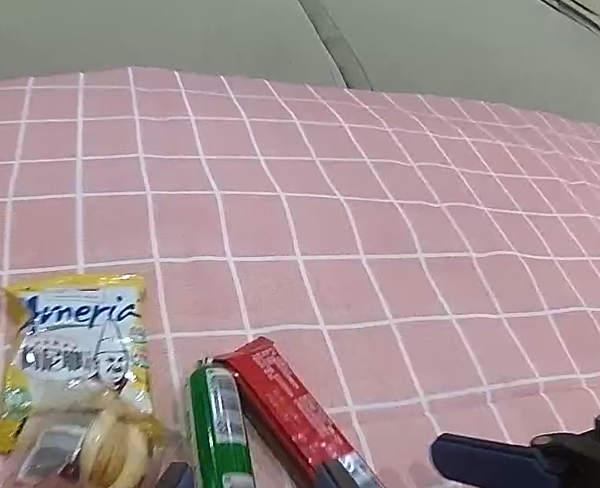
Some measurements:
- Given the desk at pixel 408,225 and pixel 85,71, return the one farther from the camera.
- pixel 85,71
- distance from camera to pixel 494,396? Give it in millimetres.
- 274 millimetres
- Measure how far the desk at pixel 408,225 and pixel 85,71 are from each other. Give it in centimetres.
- 27.5 centimetres
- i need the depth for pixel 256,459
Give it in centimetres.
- 21.9 centimetres
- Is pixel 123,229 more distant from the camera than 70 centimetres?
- no
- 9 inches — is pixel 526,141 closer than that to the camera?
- no
